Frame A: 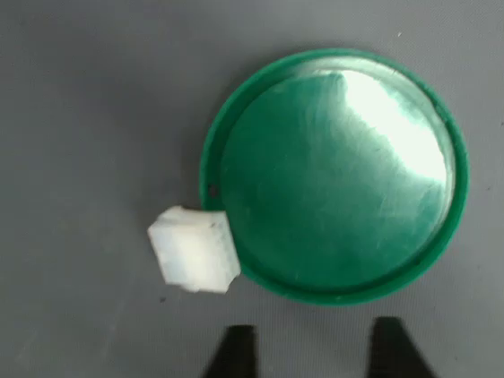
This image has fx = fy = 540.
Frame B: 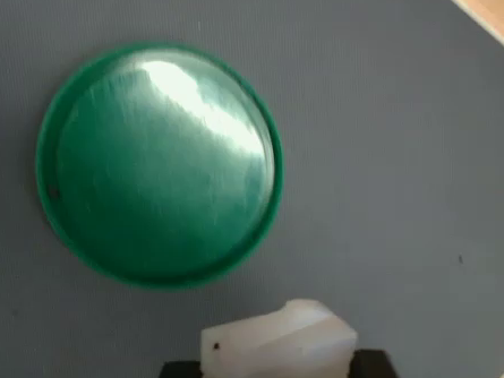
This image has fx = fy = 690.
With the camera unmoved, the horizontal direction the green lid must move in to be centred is right.
